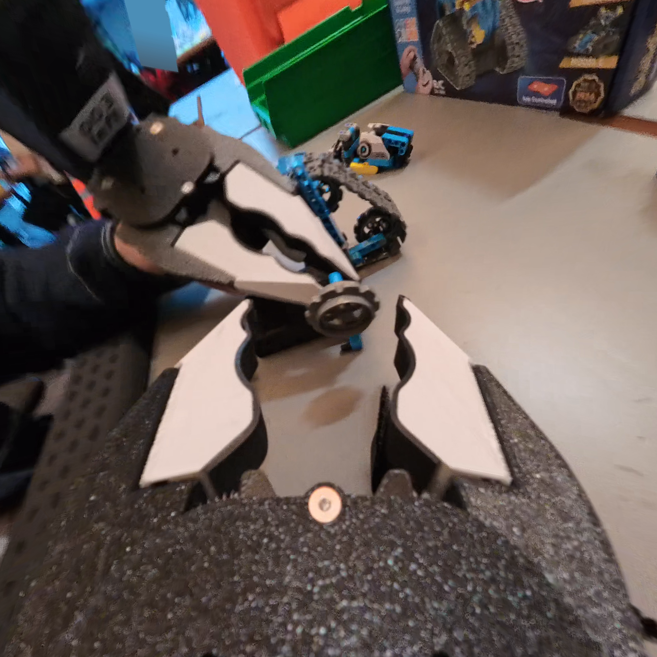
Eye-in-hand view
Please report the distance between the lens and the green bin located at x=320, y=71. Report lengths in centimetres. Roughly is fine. ~43 centimeters
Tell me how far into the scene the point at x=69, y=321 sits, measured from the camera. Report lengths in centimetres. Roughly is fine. ~28 centimeters
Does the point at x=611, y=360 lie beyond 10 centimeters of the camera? Yes
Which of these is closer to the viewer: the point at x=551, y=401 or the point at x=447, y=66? The point at x=551, y=401
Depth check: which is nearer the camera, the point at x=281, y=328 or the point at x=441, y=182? The point at x=281, y=328
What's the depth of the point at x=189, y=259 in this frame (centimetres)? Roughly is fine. ~15 centimeters
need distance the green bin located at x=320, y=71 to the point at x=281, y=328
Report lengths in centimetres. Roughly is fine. ~45 centimeters
